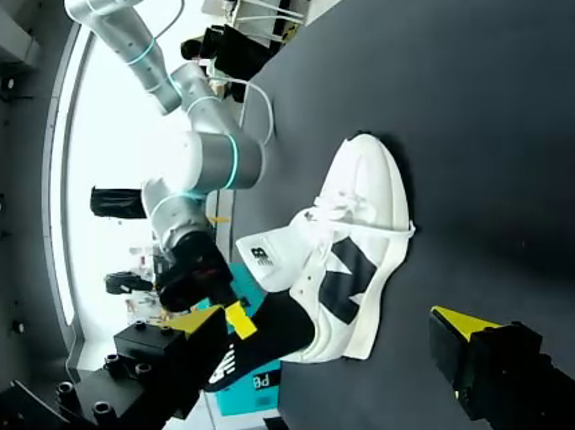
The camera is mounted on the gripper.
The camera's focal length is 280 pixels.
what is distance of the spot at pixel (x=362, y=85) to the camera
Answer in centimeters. 36.8 cm
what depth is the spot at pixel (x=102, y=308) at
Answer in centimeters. 305.0 cm
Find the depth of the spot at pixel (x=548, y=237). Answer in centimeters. 14.1 cm
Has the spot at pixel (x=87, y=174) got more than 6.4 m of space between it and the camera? No
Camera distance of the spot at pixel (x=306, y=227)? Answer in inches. 11.6 in
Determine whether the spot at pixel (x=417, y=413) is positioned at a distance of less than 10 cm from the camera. No
